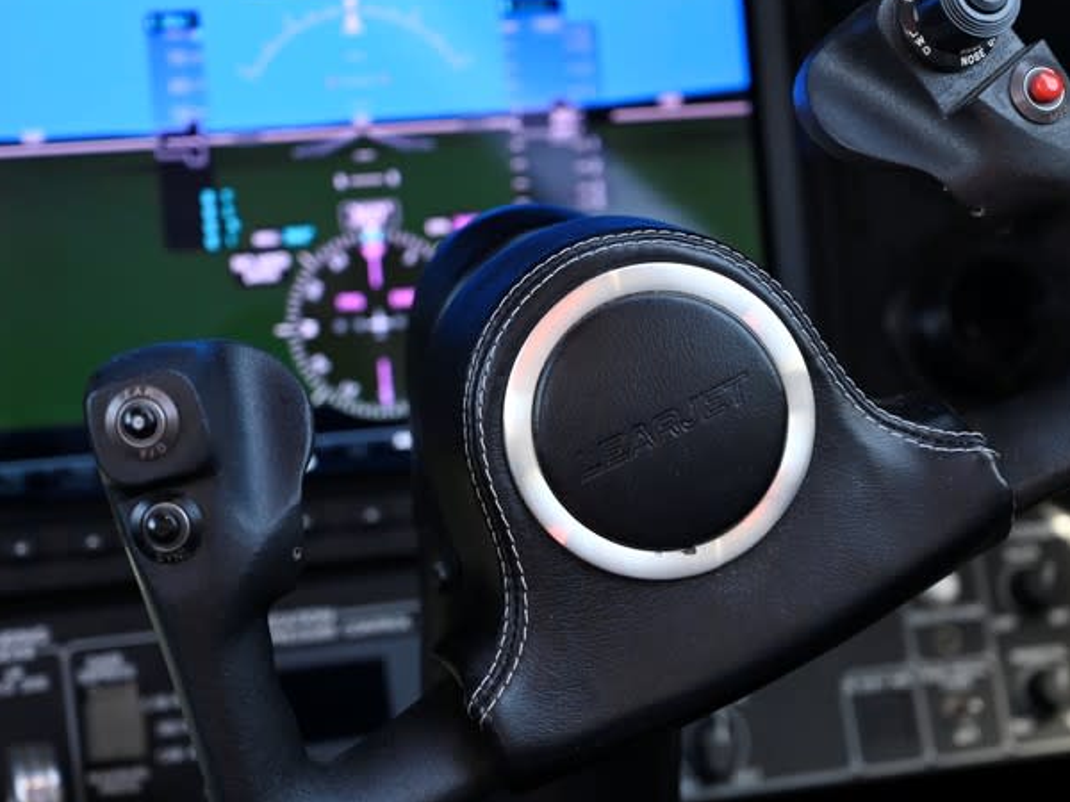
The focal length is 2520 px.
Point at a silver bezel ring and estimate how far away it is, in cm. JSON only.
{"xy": [539, 362], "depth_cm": 58.0}
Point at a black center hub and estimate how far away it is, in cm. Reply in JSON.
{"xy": [660, 421], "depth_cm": 58.3}
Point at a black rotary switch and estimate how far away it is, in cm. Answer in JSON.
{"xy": [958, 8], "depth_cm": 59.5}
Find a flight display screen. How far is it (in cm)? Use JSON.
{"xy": [298, 152], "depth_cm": 102.9}
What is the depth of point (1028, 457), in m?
0.62
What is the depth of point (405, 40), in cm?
103.9
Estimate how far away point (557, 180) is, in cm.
105.2
